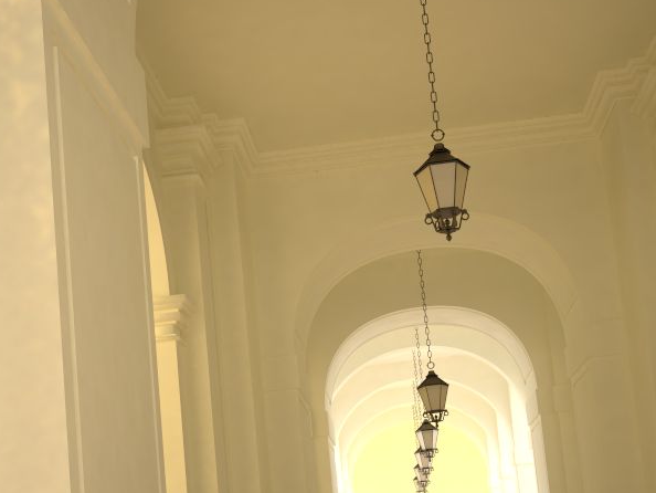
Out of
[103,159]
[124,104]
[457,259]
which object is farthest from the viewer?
[457,259]

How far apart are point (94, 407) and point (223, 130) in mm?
8346

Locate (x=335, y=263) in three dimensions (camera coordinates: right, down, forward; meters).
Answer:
(0.09, 0.24, 13.08)

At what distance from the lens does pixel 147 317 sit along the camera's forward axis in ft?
16.0

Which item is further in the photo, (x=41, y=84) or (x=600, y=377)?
(x=600, y=377)

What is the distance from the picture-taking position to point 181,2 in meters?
9.61

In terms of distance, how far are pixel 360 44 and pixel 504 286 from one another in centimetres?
727

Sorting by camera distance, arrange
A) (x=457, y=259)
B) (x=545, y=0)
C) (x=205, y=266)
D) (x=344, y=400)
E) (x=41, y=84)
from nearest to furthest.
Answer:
1. (x=41, y=84)
2. (x=545, y=0)
3. (x=205, y=266)
4. (x=457, y=259)
5. (x=344, y=400)

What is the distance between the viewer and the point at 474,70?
11.3 m

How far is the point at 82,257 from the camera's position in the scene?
3.92 metres

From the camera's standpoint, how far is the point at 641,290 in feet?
36.1

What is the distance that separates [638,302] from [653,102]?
2147 mm

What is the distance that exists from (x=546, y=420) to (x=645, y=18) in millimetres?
7425

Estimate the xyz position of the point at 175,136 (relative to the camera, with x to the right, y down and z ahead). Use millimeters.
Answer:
(-1667, -1157, 11026)

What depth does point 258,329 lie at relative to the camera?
40.2 feet

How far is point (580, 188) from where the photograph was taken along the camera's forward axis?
12485 mm

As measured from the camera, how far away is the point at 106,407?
3918mm

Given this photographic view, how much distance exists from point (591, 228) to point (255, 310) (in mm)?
4282

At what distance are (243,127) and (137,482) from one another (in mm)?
8089

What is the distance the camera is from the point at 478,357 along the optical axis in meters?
21.9

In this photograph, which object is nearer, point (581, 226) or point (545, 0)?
point (545, 0)

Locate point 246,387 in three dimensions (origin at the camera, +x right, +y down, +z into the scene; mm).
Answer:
(-932, 1595, 11026)

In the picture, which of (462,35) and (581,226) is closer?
(462,35)
